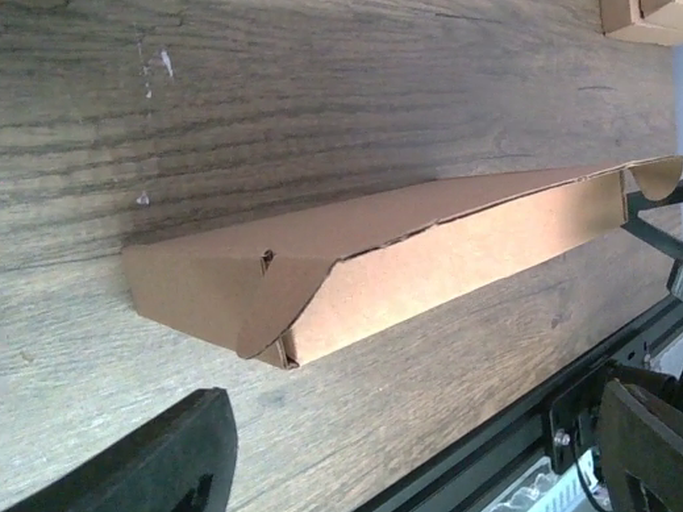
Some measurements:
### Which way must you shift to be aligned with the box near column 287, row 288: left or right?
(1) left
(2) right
(1)

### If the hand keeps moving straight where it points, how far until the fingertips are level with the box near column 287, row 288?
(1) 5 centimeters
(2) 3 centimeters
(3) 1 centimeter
(2)

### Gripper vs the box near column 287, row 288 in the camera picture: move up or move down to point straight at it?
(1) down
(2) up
(2)

